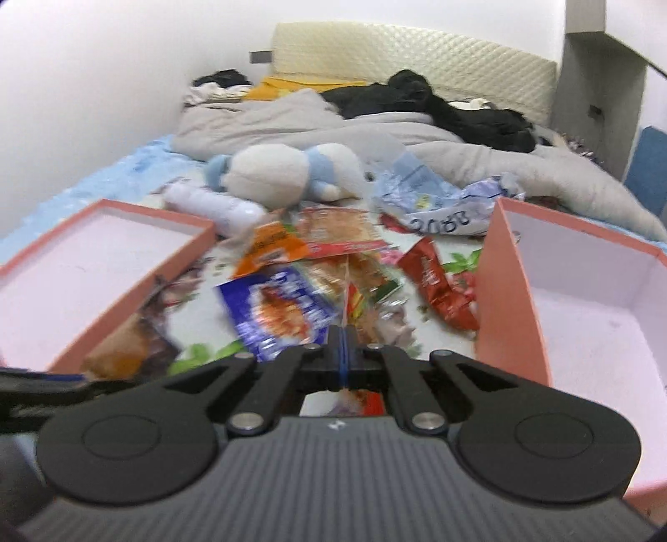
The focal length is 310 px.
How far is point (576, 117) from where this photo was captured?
141.4cm

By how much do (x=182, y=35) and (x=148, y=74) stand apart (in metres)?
0.381

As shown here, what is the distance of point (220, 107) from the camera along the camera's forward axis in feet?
3.429

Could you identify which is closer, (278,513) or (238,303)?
(278,513)

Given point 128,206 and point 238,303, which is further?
point 128,206

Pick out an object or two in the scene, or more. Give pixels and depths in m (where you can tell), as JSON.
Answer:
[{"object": "deeper box", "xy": [584, 300], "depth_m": 0.349}, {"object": "red-and-clear packet", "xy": [354, 300]}]

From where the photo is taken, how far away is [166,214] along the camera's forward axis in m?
0.438

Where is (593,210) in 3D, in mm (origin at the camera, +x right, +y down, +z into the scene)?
(625, -116, 561)

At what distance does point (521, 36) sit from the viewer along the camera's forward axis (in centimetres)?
130.3

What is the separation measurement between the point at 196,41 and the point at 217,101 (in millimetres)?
512

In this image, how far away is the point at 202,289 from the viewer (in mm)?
346

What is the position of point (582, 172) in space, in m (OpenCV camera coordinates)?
(0.671, -0.235, 0.631)

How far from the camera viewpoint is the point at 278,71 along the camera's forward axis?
172.3 centimetres

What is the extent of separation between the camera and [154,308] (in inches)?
12.17

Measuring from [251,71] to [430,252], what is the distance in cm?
209.4

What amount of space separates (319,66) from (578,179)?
5.327ft

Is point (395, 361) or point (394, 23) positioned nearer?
point (395, 361)

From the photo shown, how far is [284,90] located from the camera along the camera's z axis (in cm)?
151.6
